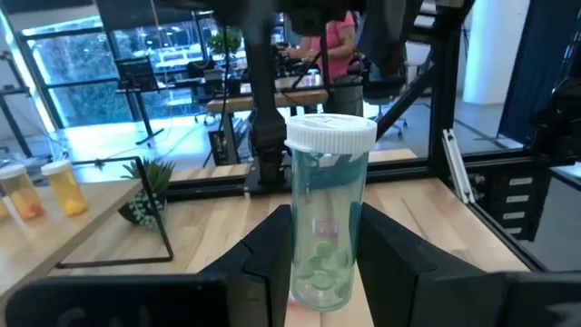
Measured from the camera, point x=22, y=120 sits behind the pale green bottle at x=328, y=222 by 11.2 ft.
The depth of point x=163, y=105 is 13.7 ft.
The scene depth at point x=448, y=264 is 0.2 ft.
Looking at point x=524, y=64 and point x=211, y=239, what sits nearer the lens is point x=211, y=239.
Given point x=509, y=250 and point x=151, y=45, the farther one from the lens is point x=151, y=45.
In the real scene, the pale green bottle at x=328, y=222 and point x=448, y=264 are separated by 0.1 ft, point to point.
